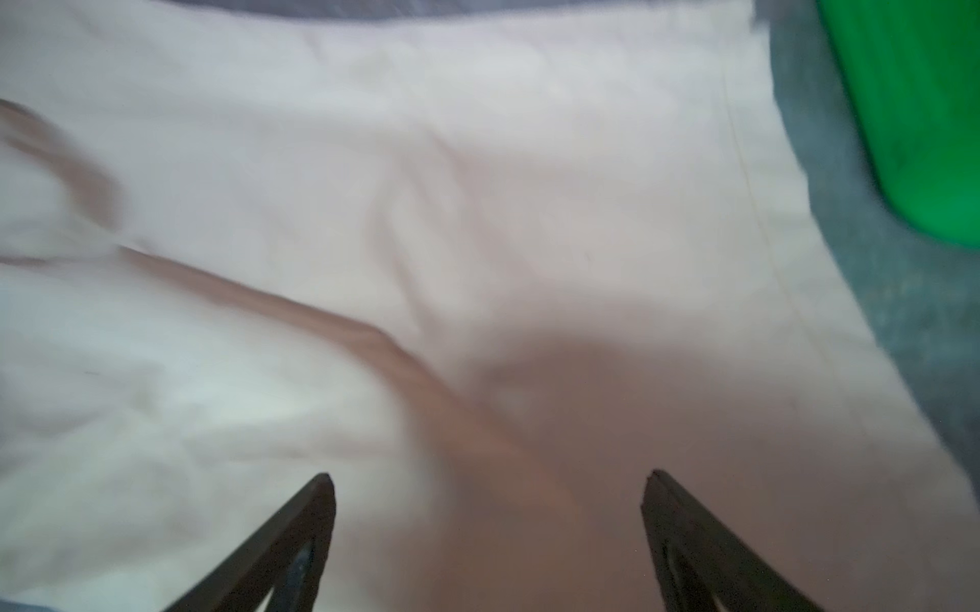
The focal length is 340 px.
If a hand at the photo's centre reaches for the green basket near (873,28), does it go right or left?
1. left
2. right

2.

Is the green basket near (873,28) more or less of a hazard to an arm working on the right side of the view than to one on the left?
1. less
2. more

2.

